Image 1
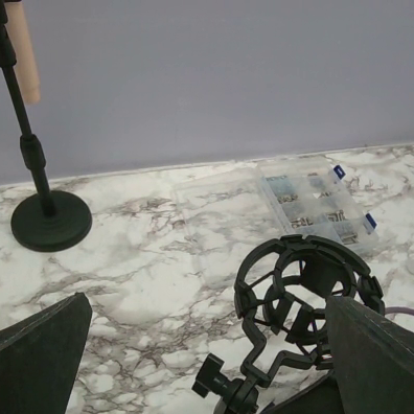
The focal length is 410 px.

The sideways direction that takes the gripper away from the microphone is right.
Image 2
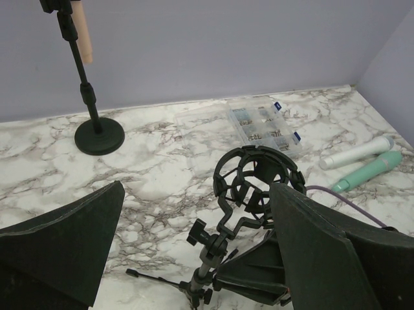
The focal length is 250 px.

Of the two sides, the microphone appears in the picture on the left.
